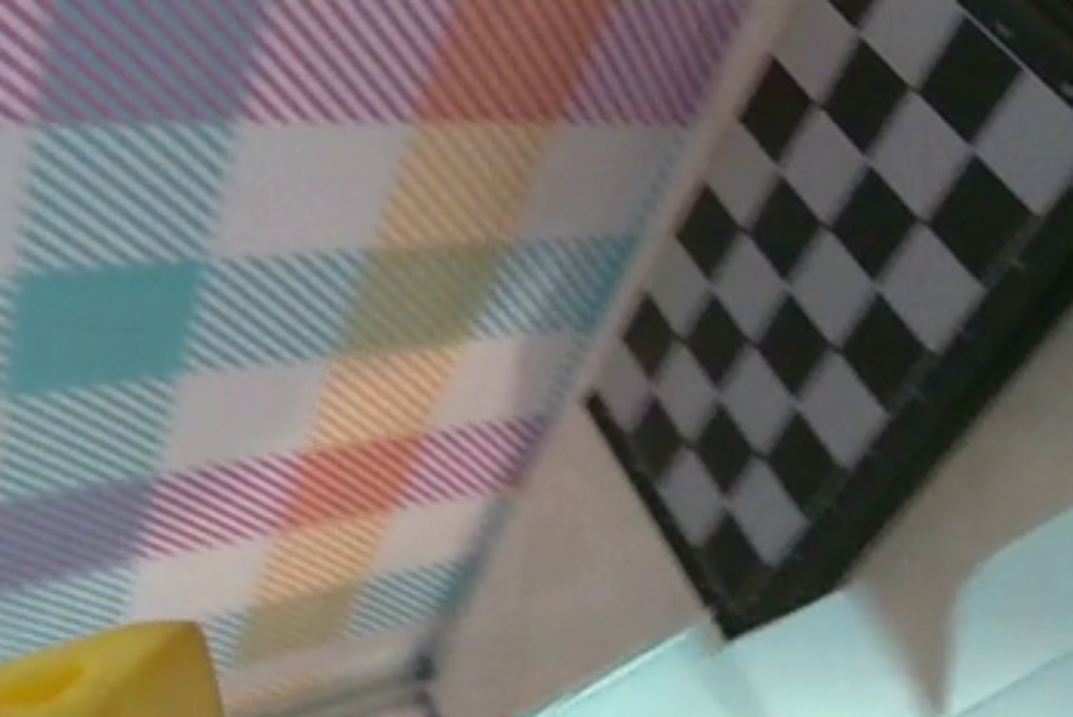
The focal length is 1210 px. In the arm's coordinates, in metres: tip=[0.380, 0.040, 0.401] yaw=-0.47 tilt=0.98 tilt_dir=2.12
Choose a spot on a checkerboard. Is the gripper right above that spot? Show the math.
Checkerboard: at (917, 158)
Going straight down, the gripper lands: right of the picture
Error right in the picture: about -0.264 m
Error up in the picture: about 0.060 m
Picture right, in the arm's axes = (cos(yaw), sin(yaw)) = (cos(-0.47), sin(-0.47)) = (0.892, -0.453)
Picture up, in the arm's axes = (-sin(yaw), cos(yaw)) = (0.453, 0.892)
Move = error right * picture right + error up * picture up = -0.264 * (0.892, -0.453) + 0.060 * (0.453, 0.892) = (-0.208, 0.173) m
Goal = tip + move = (0.380, 0.040) + (-0.208, 0.173) = (0.172, 0.213) m
Length of the move = sqrt((-0.208)^2 + 0.173^2) = 0.271 m
Lined up (within 0.02 m)? 0.271 >= 0.02, so no
